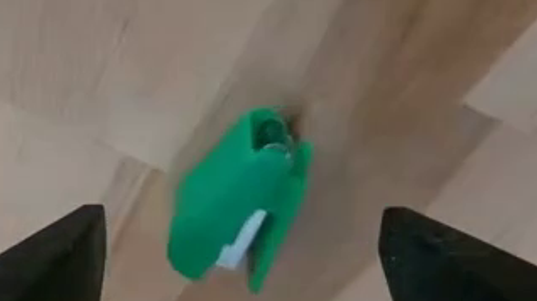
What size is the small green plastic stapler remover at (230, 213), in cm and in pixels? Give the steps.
Actual size: about 4.1 cm
Opposite edges: (202, 278), (277, 108)
Size in the image = sqrt((277 - 202)^2 + (278 - 108)^2) = 186 px
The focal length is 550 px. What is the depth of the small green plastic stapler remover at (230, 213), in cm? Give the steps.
Distance = focal length * actual size / size in the image = 550 * 4.1 / 186 = 12.1 cm
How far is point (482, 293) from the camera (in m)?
0.075
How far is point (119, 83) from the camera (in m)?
0.118
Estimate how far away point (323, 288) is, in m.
0.144
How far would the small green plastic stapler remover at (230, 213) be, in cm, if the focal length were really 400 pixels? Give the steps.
Distance = focal length * actual size / size in the image = 400 * 4.1 / 186 = 8.8 cm
